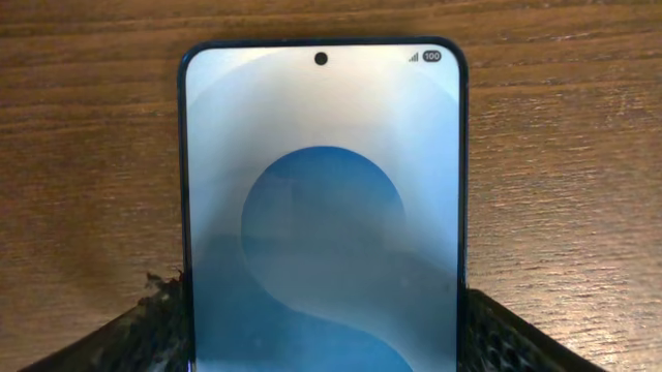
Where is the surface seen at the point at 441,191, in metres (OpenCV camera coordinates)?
(0.029, 0.001, 0.088)

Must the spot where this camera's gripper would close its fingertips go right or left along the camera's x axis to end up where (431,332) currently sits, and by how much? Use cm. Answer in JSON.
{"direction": "right", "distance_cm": 2.8}

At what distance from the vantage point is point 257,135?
0.088 meters

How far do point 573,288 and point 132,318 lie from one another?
123 mm

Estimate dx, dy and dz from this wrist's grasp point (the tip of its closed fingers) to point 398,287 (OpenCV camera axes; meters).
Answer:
(0.019, -0.007, -0.006)

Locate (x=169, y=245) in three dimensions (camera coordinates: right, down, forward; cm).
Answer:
(-5.1, 1.8, 10.5)

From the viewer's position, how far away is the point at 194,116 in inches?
3.45

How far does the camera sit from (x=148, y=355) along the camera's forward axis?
0.065m

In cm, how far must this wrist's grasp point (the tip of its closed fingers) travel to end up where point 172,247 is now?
5.2

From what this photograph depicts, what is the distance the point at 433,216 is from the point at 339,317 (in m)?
0.037

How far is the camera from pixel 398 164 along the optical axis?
0.288ft

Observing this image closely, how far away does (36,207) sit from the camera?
105 millimetres

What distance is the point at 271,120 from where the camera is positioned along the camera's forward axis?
0.087 metres

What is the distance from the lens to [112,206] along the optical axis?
0.105 m

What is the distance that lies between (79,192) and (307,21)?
89 millimetres

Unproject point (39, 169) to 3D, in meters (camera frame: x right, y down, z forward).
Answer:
(-0.092, -0.005, 0.104)

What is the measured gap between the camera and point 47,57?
0.337ft

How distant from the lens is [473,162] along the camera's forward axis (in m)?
0.104

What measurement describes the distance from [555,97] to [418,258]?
0.067 metres

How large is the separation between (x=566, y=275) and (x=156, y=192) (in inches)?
5.19
